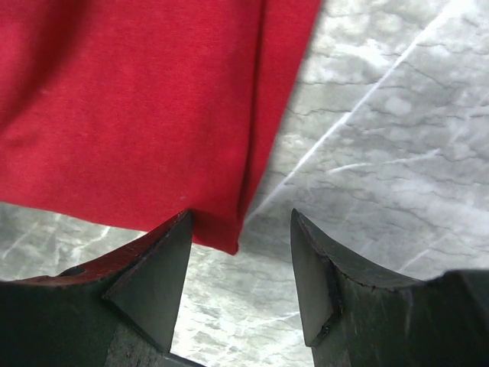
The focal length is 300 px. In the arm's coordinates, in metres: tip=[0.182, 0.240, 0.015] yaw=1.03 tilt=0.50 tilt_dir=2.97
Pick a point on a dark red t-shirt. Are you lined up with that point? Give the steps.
Dark red t-shirt: at (131, 107)
Spot straight below the gripper: (239, 219)
Gap right in the image ≈ -0.045 m
Gap up in the image ≈ 0.055 m
Image right, in the arm's axes = (cos(yaw), sin(yaw)) = (cos(1.03), sin(1.03)) = (0.515, 0.857)
Image up, in the arm's axes = (-sin(yaw), cos(yaw)) = (-0.857, 0.515)
Move = gap right × image right + gap up × image up = -0.045 × (0.515, 0.857) + 0.055 × (-0.857, 0.515) = (-0.070, -0.010) m
Goal = tip + move = (0.182, 0.240) + (-0.070, -0.010) = (0.112, 0.230) m
Distance to move = √((-0.070)² + (-0.010)²) = 0.071 m
Lined up (within 0.02 m)? 0.071 ≥ 0.02, so no
